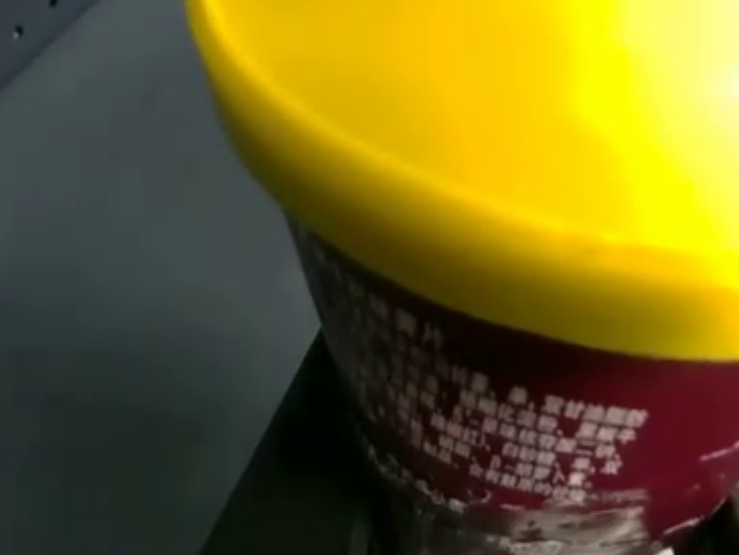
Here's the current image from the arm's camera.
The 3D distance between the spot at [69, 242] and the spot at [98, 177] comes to 3.6 cm.
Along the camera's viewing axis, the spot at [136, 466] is 23.6 cm out.
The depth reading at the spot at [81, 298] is 27.1 cm.
